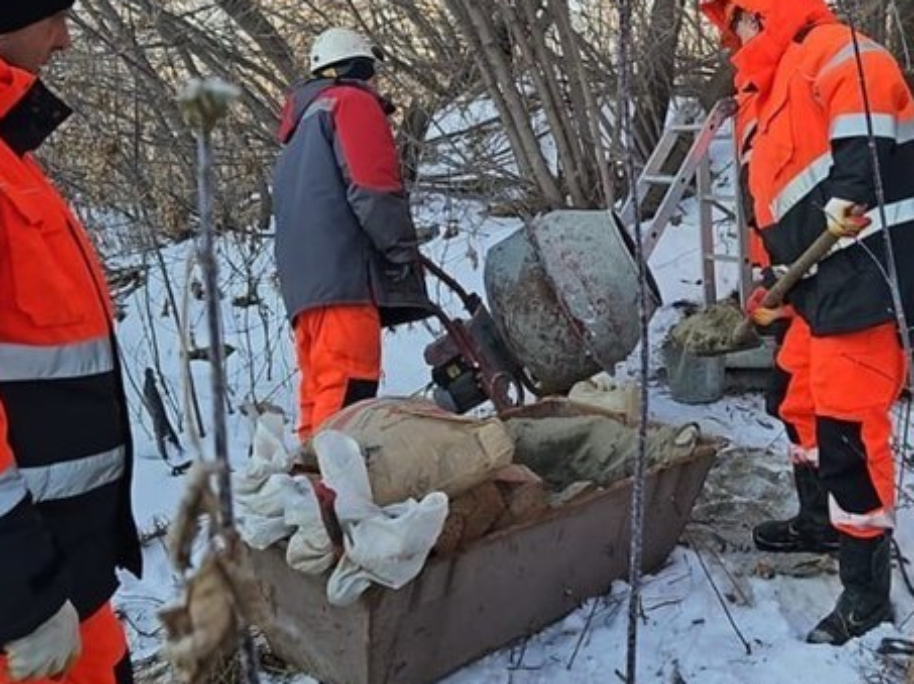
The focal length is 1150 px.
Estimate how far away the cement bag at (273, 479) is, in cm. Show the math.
Edges: (281, 414), (324, 549)
Real size ~ 39.6 cm
Size in the image = sqrt((324 - 281)**2 + (549 - 414)**2) = 142 px
Depth = focal length * real size / size in the image = 1150 * 39.6 / 142 = 320.7 cm
